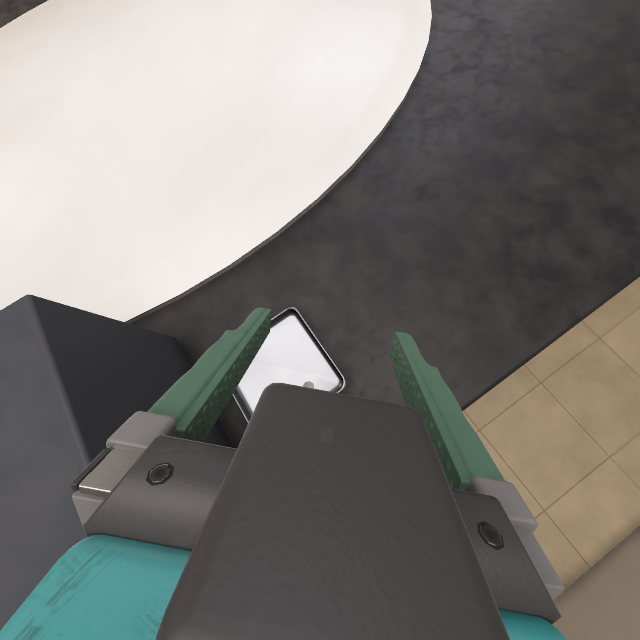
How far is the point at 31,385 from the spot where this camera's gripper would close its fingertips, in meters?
0.207

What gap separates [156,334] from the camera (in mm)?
321

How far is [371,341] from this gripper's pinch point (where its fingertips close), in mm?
185

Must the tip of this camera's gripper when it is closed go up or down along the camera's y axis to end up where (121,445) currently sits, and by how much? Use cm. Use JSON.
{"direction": "down", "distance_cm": 2.4}

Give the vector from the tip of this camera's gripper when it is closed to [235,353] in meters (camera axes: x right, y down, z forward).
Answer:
(-0.045, 0.007, -0.055)

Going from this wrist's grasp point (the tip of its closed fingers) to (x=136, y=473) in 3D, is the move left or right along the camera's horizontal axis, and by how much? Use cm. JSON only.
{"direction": "left", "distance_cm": 4.4}

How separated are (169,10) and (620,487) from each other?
189.3cm

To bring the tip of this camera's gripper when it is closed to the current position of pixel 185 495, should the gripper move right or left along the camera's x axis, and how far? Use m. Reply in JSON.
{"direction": "left", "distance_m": 0.033}

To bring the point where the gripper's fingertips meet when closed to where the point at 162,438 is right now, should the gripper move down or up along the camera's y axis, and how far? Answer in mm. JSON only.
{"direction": "down", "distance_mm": 20}

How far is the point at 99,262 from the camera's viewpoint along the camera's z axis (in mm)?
376

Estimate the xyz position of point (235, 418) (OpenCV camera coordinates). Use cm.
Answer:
(-11.0, 12.8, 33.1)

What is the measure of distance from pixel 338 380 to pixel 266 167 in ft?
1.112

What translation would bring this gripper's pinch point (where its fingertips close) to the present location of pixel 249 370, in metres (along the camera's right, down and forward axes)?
(-0.102, 0.060, 0.174)

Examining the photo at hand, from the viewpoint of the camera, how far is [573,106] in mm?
409

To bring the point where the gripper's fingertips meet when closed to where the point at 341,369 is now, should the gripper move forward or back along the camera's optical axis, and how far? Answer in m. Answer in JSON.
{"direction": "forward", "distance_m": 0.167}

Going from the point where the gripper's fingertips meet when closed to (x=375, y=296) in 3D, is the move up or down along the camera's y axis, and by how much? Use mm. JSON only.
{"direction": "up", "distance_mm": 41}

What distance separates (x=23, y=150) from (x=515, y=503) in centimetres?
77.4

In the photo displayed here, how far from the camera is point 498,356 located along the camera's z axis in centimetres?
32.3

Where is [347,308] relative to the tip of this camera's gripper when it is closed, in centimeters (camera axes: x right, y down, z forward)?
(3.1, -2.4, 18.7)

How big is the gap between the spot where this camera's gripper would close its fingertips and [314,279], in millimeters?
214
